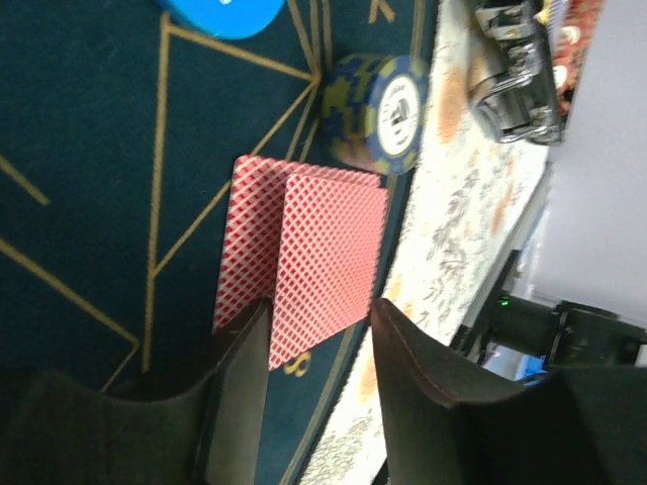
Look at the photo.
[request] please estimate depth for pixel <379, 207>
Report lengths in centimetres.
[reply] That's 18.8 cm.
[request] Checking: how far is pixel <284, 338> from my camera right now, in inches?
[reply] Approximately 5.9 in.
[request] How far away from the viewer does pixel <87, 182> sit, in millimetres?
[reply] I'd estimate 91 mm.
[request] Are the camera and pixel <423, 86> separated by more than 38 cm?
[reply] no
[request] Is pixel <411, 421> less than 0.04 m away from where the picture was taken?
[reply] no
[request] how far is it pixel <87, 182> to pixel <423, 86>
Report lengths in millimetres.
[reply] Just about 118 mm.
